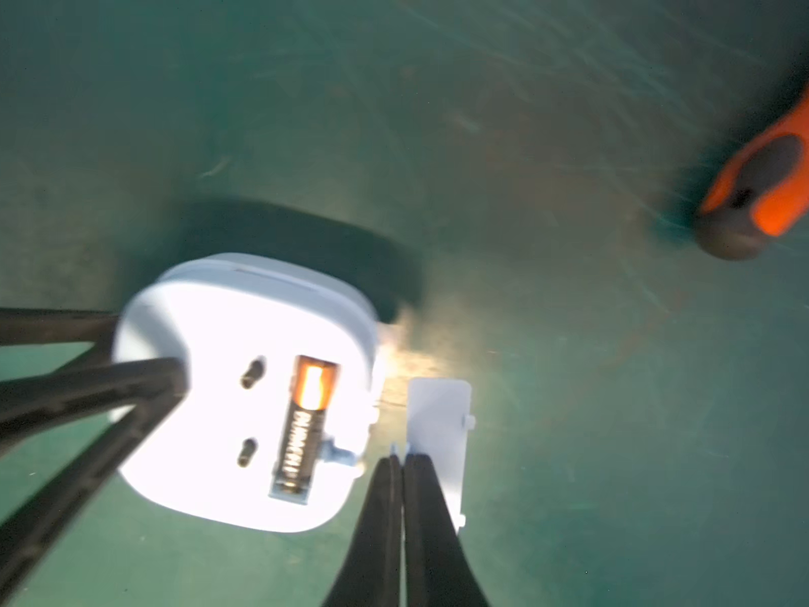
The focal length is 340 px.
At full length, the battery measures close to 52 millimetres.
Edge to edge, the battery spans 13 millimetres.
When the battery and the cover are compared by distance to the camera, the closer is the cover.
